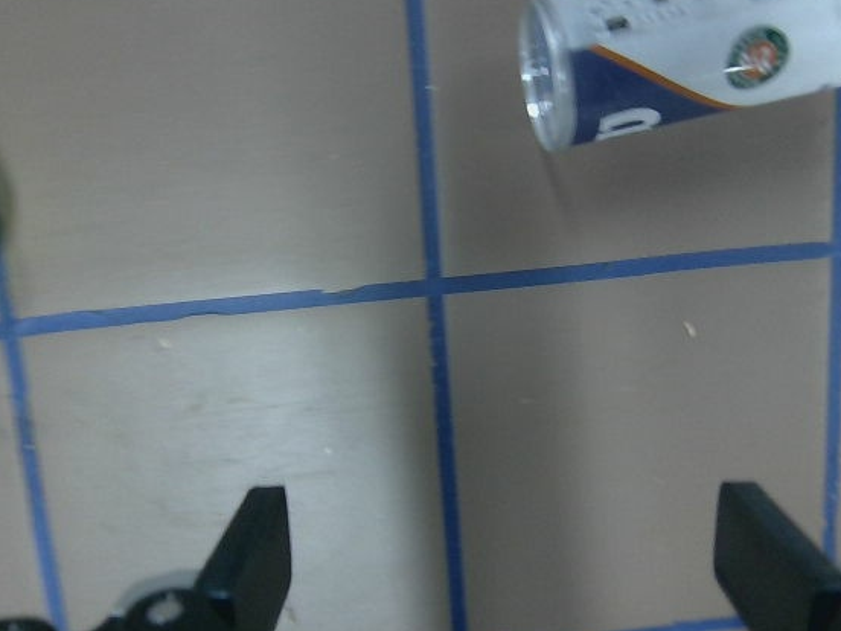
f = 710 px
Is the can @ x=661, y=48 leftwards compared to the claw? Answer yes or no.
No

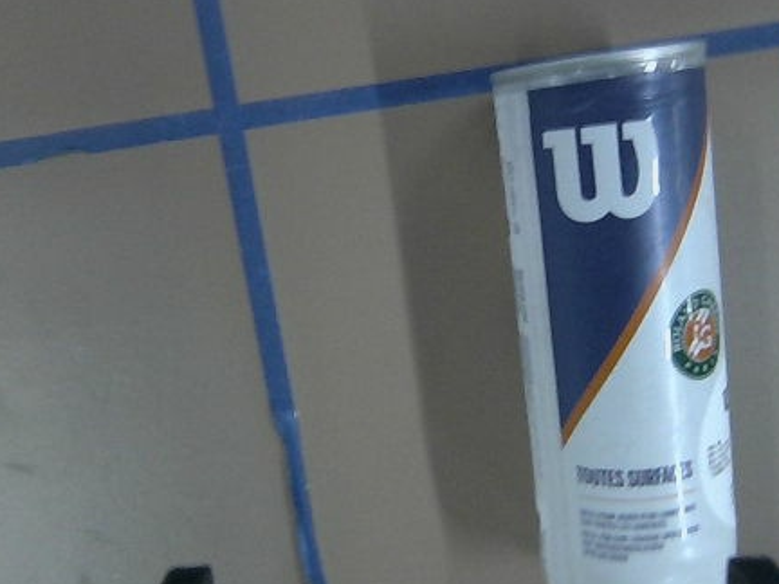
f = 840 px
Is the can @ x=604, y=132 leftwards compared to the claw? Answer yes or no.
No

